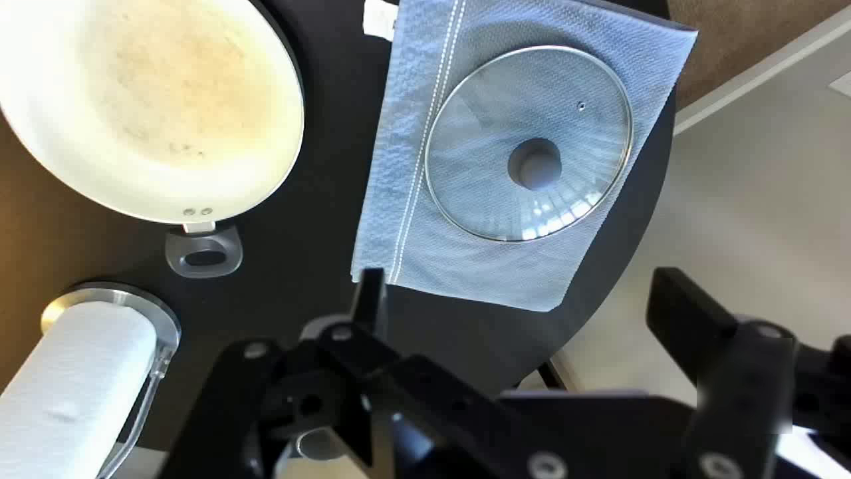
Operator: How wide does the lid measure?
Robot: 26.3 centimeters.
